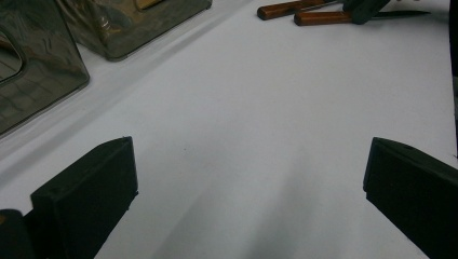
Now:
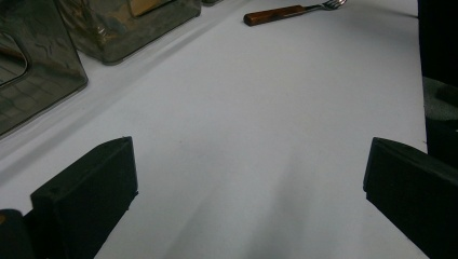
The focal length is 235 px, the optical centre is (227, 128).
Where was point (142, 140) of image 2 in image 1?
[144, 145]
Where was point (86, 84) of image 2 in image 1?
[88, 82]
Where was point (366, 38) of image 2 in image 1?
[390, 35]
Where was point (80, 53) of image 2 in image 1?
[82, 48]
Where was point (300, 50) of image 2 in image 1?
[318, 47]
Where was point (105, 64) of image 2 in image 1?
[108, 60]
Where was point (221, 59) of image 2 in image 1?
[233, 56]
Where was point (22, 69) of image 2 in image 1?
[18, 65]
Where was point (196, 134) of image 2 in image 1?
[202, 139]
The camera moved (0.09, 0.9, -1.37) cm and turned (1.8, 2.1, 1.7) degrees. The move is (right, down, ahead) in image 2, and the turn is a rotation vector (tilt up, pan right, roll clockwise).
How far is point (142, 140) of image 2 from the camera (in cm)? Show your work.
Same point in image 1: (144, 145)
Lens distortion: small
With the camera's turn undone = (144, 145) rotated by (-1.8, -2.1, -1.7) degrees = (135, 155)
Shift in y = 155 - 140 = 15 px
Pixels from centre = 155 - 128 = 27 px
Depth = (focal length * move down - pixels from centre * move ahead) / shift = (235 * 0.9 - 27 * (-1.37)) / 15 = (211.5 - (-36.99)) / 15 = 248.49 / 15 = 16.6 cm
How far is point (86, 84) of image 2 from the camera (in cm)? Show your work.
Same point in image 1: (88, 82)
Lens distortion: small
With the camera's turn undone = (88, 82) rotated by (-1.8, -2.1, -1.7) degrees = (76, 93)
Shift in x = 76 - 86 = -10 px
Pixels from centre = 76 - 227 = -151 px
Depth = (focal length * move right - pixels from centre * move ahead) / shift = (235 * 0.09 - (-151) * (-1.37)) / (-10) = (21.15 - 206.87) / (-10) = -185.72 / (-10) = 18.6 cm
